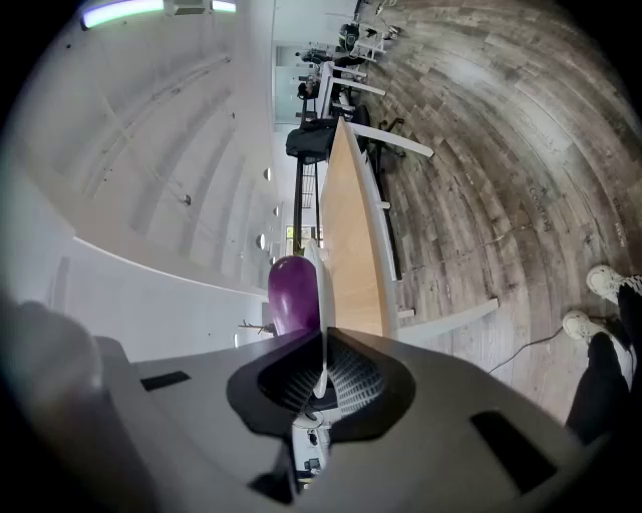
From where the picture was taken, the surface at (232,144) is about 435 centimeters away.
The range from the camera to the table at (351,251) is 58 centimeters.
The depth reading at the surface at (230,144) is 421 centimeters.
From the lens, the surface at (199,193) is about 309 centimeters away.
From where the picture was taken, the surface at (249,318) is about 489 centimeters away.
